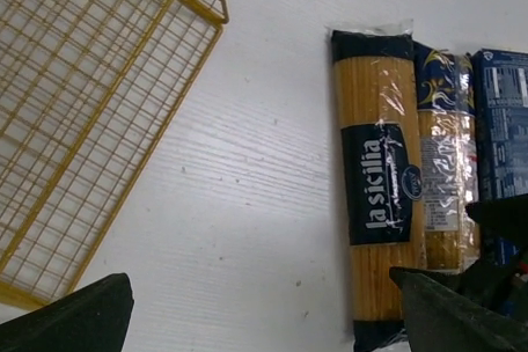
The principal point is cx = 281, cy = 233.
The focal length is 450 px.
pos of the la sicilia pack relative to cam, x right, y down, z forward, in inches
[3.2, -1.7, 15.1]
